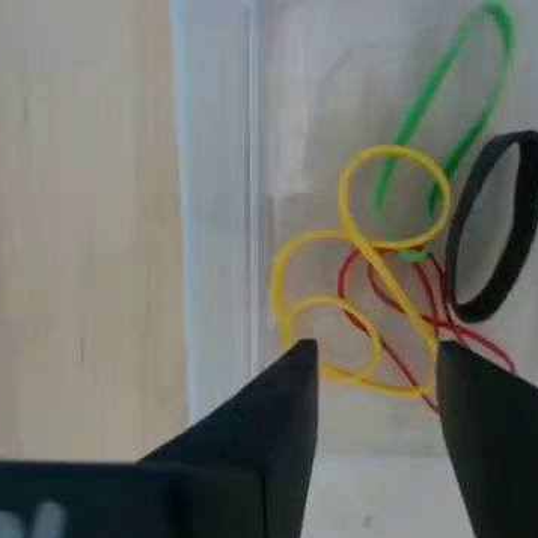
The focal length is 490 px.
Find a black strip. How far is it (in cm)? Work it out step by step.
Pixel: (475, 309)
Edge pixels: (464, 319), (523, 131)
Span in pixels = sqrt((523 - 464)^2 + (319 - 131)^2) = 197 px
True span ≈ 5.8 cm
Depth = focal length * true span / span in pixels = 490 * 5.8 / 197 = 14.4 cm
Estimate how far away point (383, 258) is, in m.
0.163
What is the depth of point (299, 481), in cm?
8.1
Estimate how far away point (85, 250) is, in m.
0.169
